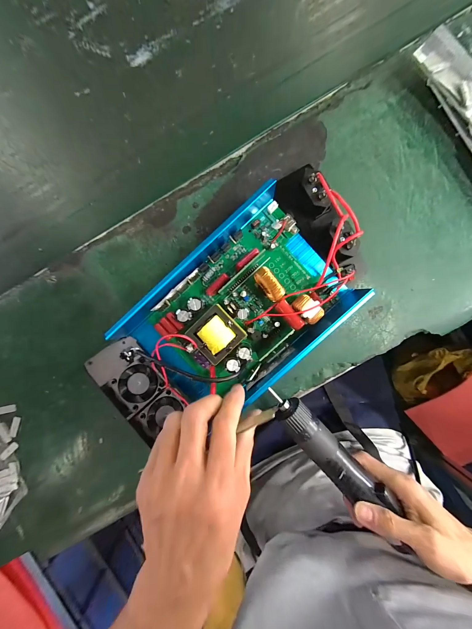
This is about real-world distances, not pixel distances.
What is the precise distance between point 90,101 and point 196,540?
0.44 metres

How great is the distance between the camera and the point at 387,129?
0.26 m

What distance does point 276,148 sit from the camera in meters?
0.26

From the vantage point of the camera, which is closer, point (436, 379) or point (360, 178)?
point (360, 178)

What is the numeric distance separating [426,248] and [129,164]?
36.3cm

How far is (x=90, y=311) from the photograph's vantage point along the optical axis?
10.96 inches

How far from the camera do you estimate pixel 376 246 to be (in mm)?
267

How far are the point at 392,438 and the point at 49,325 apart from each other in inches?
22.45

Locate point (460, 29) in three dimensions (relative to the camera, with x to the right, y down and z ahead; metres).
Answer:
(0.240, -0.305, 0.249)

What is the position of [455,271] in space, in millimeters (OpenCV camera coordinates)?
(249, -49, 265)

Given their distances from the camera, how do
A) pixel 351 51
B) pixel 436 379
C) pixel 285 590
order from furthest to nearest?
pixel 436 379, pixel 351 51, pixel 285 590

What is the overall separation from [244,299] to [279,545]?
0.966 feet

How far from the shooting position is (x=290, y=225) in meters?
0.24

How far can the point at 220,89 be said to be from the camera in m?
0.27

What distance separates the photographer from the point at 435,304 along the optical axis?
0.27 meters

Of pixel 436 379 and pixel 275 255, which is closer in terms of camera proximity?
pixel 275 255

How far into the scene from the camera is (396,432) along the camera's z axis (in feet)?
1.44

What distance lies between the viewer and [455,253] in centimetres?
26.4

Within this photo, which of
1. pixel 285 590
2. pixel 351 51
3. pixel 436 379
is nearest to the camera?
pixel 285 590

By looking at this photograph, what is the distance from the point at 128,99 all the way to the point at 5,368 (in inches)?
13.96

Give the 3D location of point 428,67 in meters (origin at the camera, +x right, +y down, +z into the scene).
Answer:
(0.194, -0.250, 0.235)

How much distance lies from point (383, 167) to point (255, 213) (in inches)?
6.16
